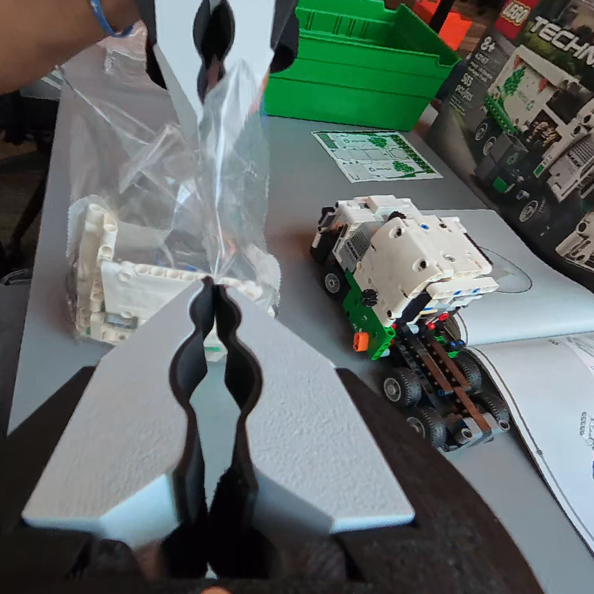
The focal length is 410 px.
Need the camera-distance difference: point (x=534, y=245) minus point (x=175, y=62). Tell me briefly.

Point (x=534, y=245) is farther from the camera than point (x=175, y=62) by 12.6 inches.

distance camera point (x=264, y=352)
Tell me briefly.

The z-distance from the camera to point (x=264, y=352) is 3.9 inches.

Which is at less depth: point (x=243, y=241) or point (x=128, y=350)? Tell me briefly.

Of point (x=243, y=241) and point (x=128, y=350), the one in front from the camera's view is point (x=128, y=350).

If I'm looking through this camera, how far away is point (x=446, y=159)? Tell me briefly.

The camera sees point (x=446, y=159) at a depth of 24.8 inches.

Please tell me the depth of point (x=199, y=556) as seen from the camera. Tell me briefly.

Along the camera's viewing axis, point (x=199, y=556) is 8.2 inches out.

